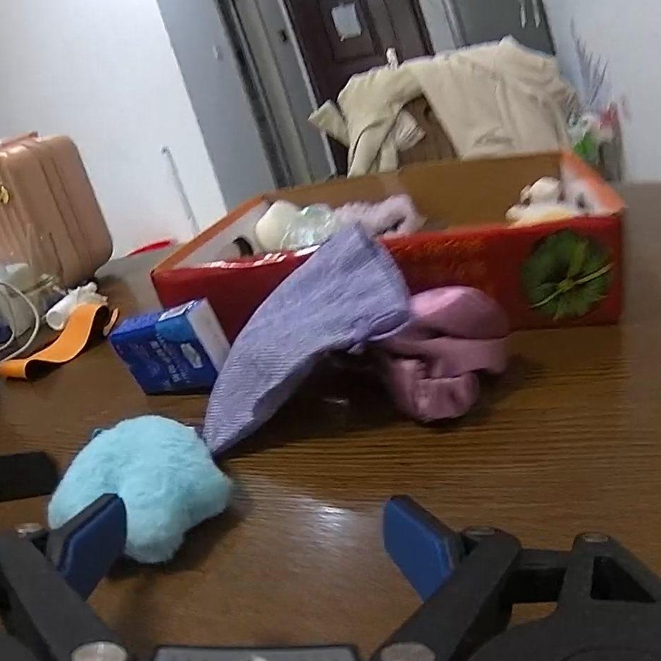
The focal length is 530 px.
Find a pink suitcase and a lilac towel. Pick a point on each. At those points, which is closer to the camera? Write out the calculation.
Pink suitcase: pixel (21, 203), depth ≈ 61.5 cm
Lilac towel: pixel (346, 299), depth ≈ 25.9 cm
Comparison: 25.9 < 61.5
Answer: lilac towel
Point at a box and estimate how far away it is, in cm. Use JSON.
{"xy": [530, 266], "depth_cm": 27.2}
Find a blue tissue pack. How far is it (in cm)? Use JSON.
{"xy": [177, 349], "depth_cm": 33.1}
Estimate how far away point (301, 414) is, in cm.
29.5
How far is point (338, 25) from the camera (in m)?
3.800
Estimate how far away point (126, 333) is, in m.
0.340
